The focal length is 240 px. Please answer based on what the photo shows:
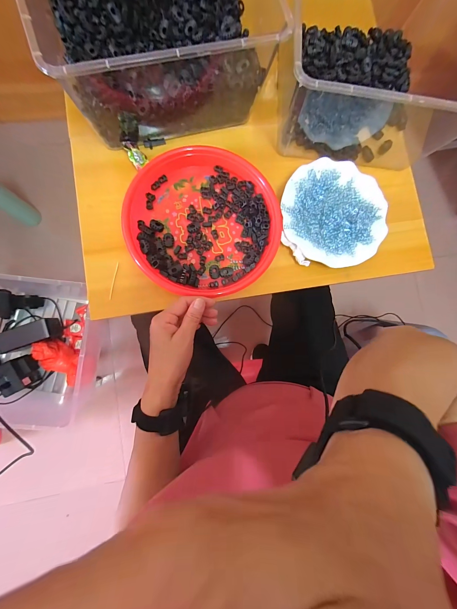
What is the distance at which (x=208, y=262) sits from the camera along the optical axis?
39.4 cm

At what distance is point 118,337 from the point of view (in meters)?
0.862

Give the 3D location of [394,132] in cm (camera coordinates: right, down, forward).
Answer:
(31.7, -32.9, 46.6)

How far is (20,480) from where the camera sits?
56.7 cm

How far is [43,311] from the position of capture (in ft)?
2.111

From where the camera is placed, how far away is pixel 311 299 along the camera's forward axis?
1.814ft

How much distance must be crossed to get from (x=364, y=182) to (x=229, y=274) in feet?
0.945

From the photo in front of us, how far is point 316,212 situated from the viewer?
15.96 inches

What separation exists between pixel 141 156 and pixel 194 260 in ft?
0.621

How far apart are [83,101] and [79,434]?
0.797 m

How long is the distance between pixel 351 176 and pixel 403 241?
157mm

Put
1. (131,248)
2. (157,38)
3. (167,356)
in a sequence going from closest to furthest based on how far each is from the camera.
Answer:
(167,356) < (131,248) < (157,38)

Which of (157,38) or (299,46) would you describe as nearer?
(299,46)

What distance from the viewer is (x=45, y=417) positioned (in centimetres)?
60.3

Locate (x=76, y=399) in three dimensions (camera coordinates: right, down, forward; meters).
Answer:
(-0.311, 0.195, 0.501)

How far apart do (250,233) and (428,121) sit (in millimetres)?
1149

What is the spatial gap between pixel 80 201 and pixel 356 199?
458 millimetres

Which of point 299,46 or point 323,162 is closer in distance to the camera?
point 299,46

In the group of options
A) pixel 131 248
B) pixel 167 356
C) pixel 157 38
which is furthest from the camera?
pixel 157 38

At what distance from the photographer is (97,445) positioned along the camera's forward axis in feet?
2.433

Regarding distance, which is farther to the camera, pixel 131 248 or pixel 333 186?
pixel 333 186

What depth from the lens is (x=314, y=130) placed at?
0.436 metres

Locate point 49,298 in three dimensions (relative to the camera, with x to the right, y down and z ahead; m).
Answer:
(-0.468, -0.017, 0.640)
